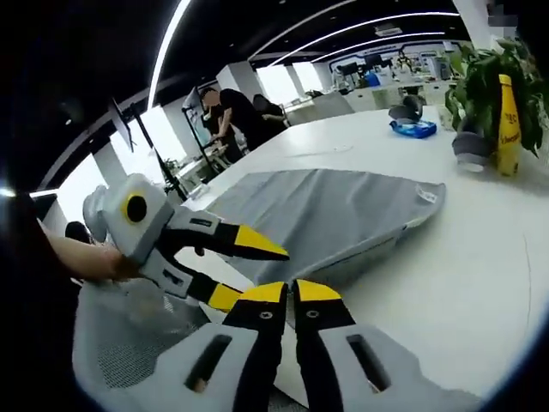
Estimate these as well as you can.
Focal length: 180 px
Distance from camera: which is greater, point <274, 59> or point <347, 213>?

point <274, 59>

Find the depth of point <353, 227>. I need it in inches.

10.8 inches

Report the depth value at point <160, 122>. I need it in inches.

145.2 inches

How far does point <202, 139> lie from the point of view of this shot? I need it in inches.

78.3 inches

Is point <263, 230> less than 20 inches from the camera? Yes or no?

yes

